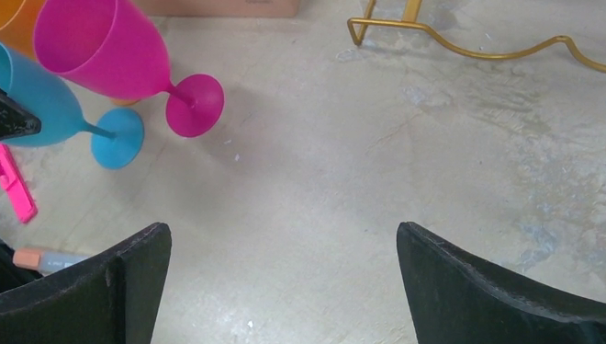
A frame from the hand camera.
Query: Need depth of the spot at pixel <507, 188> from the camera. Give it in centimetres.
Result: 33.2
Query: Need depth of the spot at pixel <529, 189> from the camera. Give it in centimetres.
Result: 32.7
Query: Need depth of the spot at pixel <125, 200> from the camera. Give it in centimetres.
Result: 44.6
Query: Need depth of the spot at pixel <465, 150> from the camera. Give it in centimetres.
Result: 35.0
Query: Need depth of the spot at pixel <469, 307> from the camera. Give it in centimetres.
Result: 9.2
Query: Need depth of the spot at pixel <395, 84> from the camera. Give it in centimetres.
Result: 38.3
